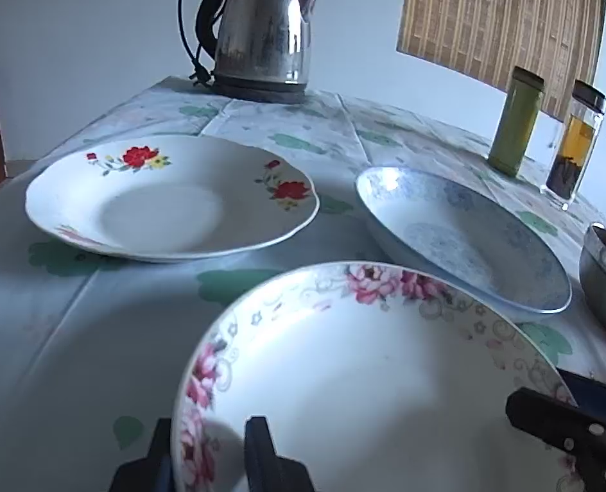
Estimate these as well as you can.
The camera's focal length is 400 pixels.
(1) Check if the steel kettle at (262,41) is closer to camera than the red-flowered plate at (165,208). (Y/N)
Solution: N
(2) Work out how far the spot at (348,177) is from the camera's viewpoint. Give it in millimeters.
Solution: 363
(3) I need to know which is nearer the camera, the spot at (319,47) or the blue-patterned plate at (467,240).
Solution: blue-patterned plate at (467,240)
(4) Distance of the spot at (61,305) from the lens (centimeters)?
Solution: 16.0
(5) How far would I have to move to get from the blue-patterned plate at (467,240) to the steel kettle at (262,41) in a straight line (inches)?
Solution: 17.6
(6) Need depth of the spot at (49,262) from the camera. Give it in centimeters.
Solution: 18.4
